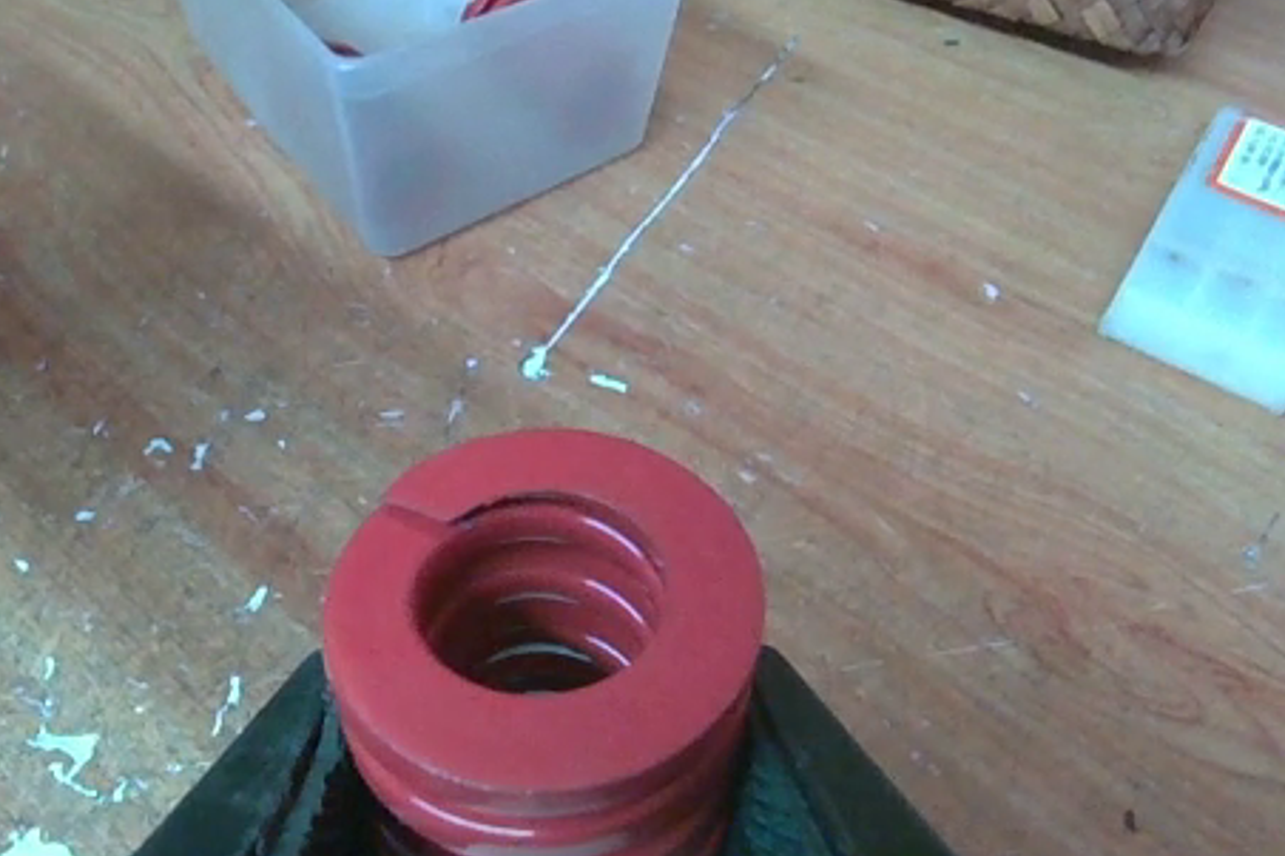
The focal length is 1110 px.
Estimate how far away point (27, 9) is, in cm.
38.4
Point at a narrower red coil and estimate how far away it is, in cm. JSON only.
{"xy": [547, 601], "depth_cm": 8.6}
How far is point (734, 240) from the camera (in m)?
0.313
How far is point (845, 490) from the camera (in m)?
0.258
